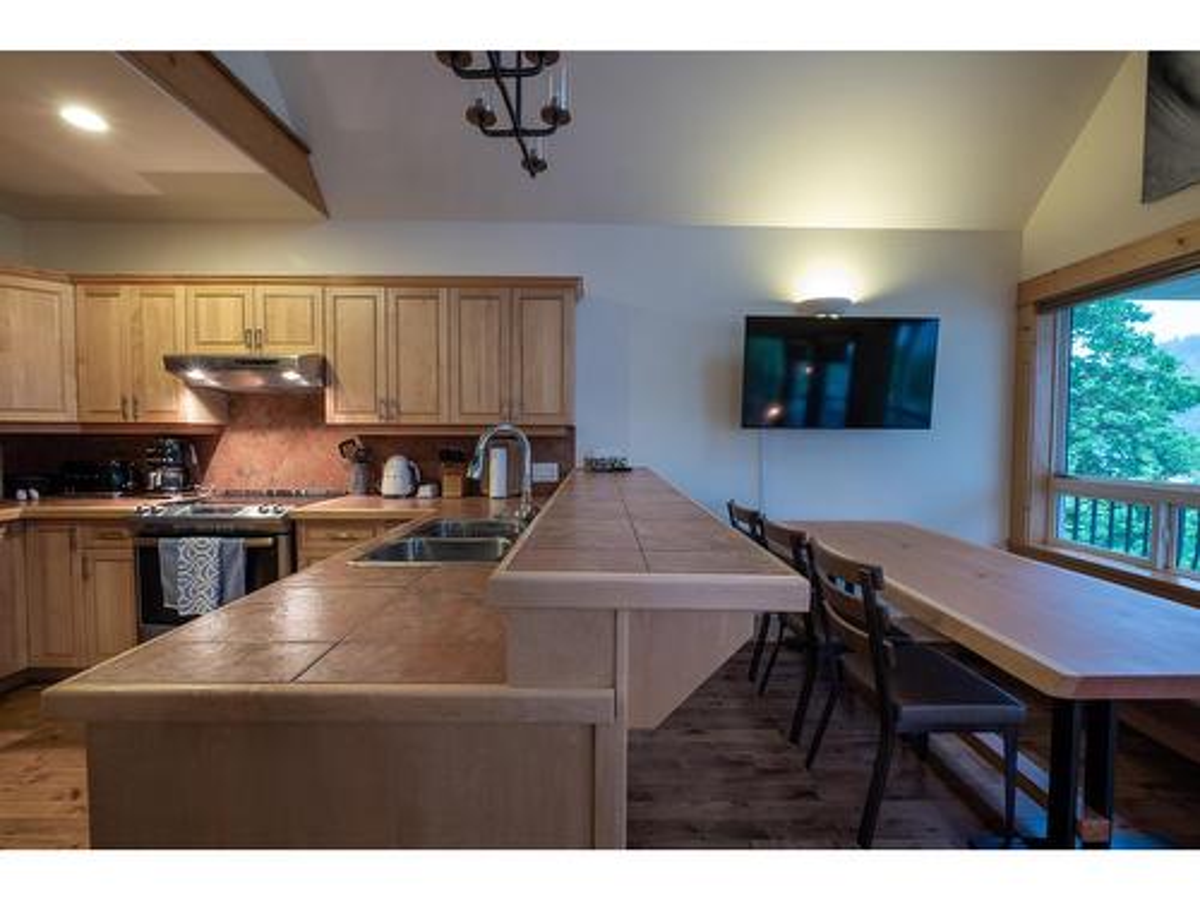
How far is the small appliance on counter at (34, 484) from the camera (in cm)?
322.1
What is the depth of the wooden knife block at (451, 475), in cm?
335.4
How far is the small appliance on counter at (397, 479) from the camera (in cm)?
329.9
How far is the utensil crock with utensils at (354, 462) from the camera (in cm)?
341.4
